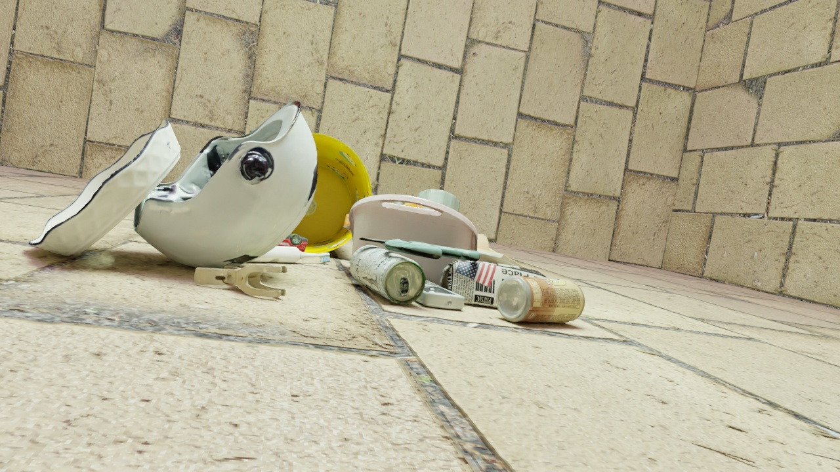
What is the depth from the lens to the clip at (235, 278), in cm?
66.6
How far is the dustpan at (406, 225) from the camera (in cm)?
99.2
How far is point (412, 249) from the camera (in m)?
0.814
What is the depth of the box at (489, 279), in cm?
86.3
